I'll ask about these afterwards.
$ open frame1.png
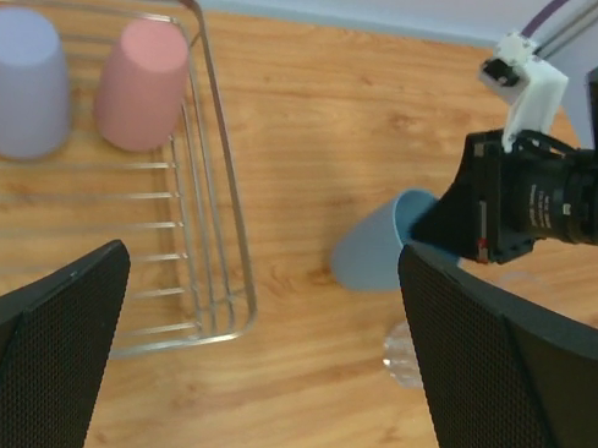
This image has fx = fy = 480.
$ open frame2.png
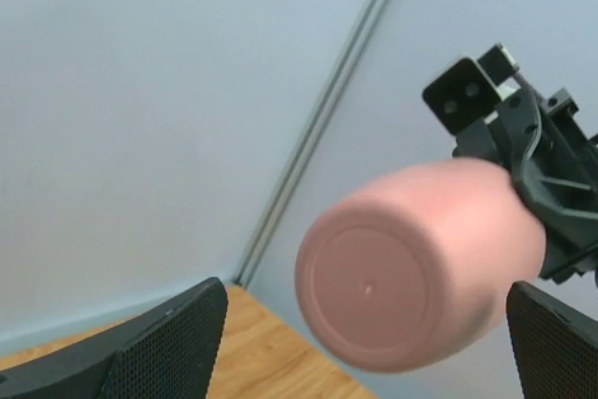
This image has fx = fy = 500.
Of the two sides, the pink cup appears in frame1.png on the left.
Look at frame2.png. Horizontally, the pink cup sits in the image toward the right.
